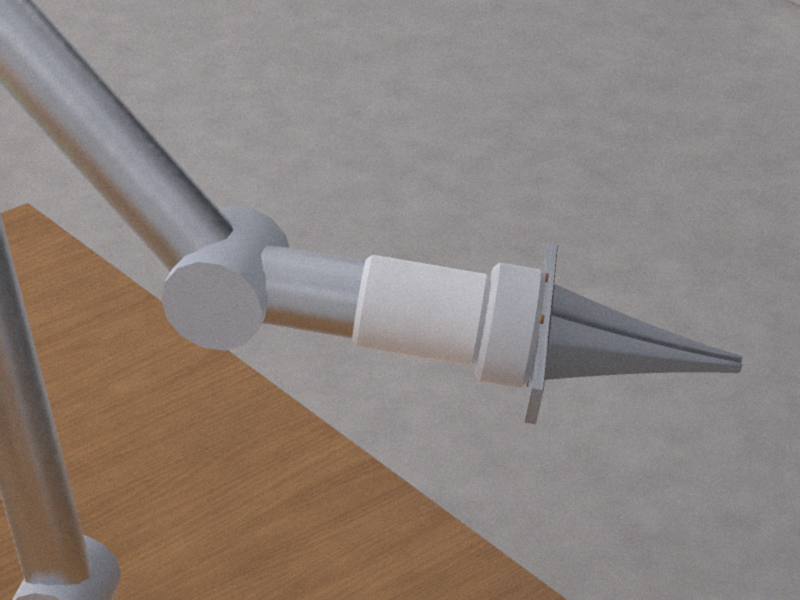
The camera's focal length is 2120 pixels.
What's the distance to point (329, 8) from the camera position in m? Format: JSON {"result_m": 3.83}
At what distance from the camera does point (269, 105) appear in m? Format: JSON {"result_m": 3.51}
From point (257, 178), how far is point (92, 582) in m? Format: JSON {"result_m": 2.05}
